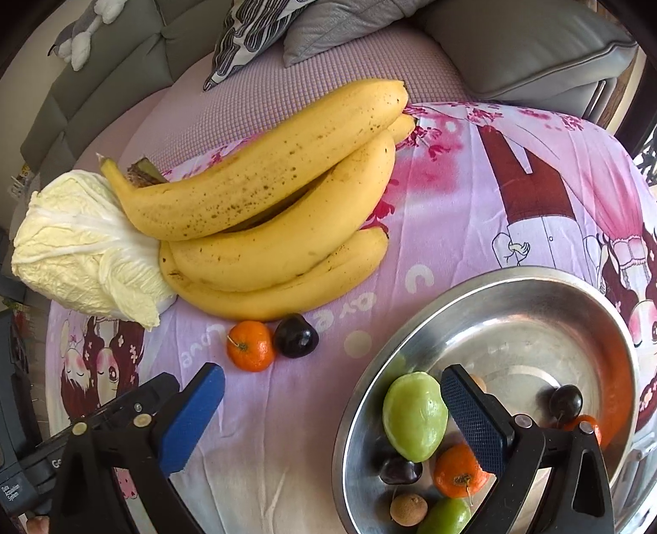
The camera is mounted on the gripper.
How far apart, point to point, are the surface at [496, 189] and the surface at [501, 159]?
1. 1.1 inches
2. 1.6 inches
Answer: 2. 1.6 inches
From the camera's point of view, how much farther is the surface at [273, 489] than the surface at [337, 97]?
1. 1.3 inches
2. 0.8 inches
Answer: 1. 1.3 inches
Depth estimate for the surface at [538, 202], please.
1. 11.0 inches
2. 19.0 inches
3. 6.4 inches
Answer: 3. 6.4 inches
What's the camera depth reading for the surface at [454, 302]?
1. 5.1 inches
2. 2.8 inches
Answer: 1. 5.1 inches
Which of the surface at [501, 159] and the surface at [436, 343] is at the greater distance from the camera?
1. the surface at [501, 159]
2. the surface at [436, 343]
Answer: 1. the surface at [501, 159]
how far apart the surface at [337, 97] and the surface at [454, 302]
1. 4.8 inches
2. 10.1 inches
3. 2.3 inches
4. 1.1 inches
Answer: 1. 4.8 inches
